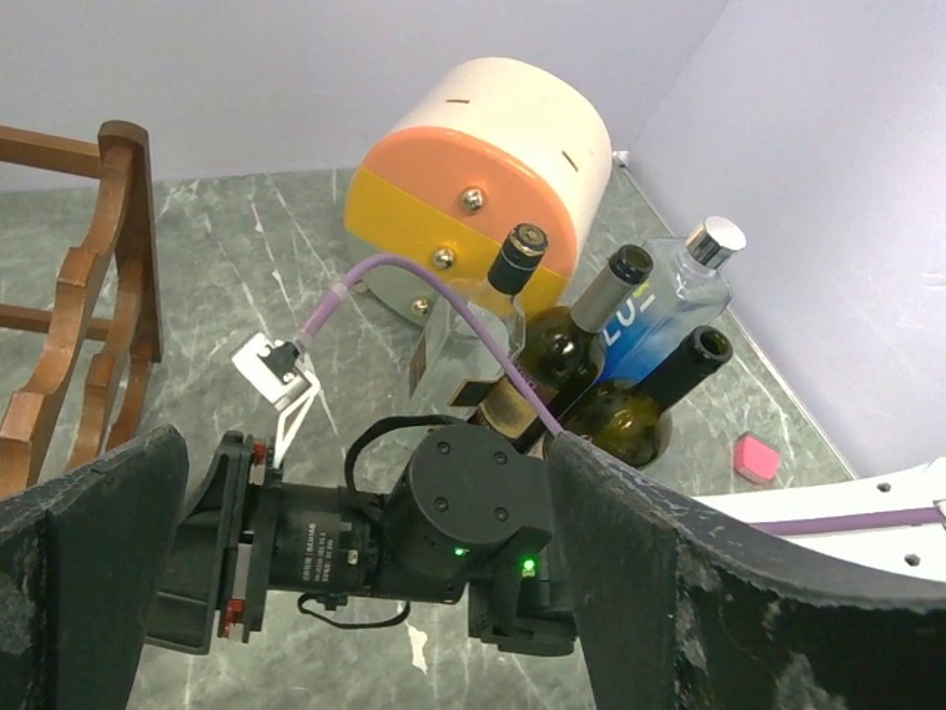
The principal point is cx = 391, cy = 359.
How is the wine bottle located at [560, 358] positioned relative to the gripper's fingertips? Answer with x, y, z in mm, where the camera axes are x right, y down, z forward. Answer: (139, -18, 351)
